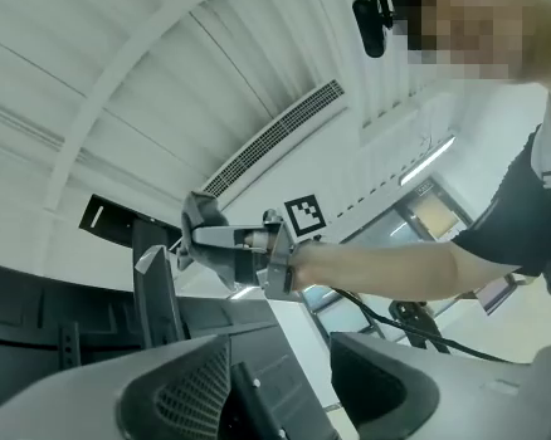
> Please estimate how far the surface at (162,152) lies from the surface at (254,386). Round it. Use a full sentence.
In the real scene, the surface at (162,152) and the surface at (254,386) are separated by 155 centimetres, point to point.
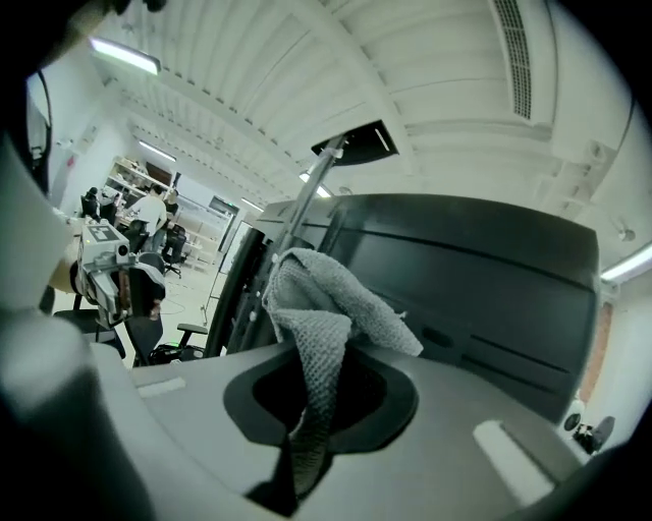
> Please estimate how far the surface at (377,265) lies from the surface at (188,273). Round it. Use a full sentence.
In the real scene, the surface at (377,265) and the surface at (188,273) are separated by 474 centimetres, point to point.
